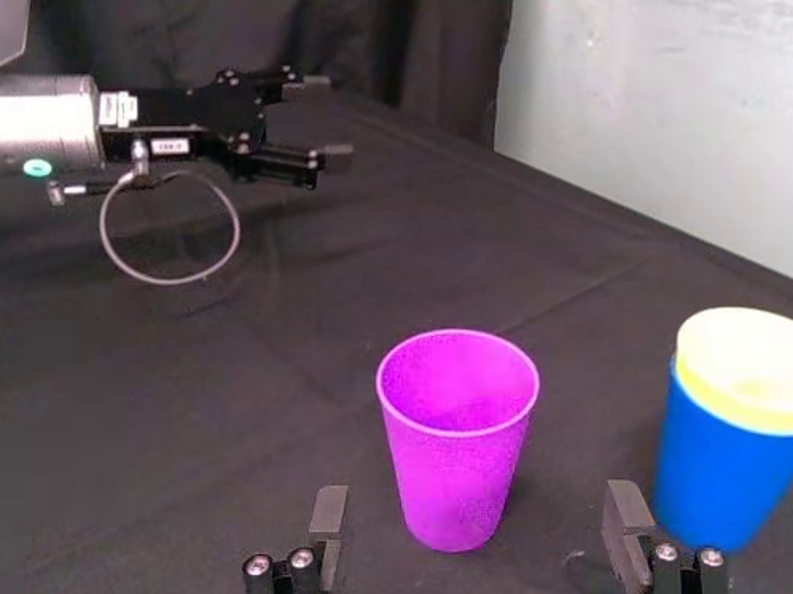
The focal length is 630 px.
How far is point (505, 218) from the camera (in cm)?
55.3
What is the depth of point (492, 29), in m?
0.826
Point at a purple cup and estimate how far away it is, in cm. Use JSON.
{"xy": [457, 389], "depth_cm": 28.6}
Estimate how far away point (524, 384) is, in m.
0.257
